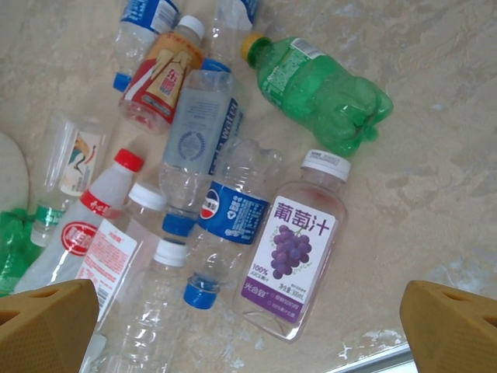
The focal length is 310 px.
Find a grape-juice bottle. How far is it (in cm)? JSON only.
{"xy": [275, 295], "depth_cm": 25.2}
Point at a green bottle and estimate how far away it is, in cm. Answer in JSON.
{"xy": [338, 105], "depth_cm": 23.1}
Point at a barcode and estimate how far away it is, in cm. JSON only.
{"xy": [300, 44], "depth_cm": 26.1}
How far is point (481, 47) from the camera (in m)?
0.259
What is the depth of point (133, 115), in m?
0.313
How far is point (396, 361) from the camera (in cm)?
25.0
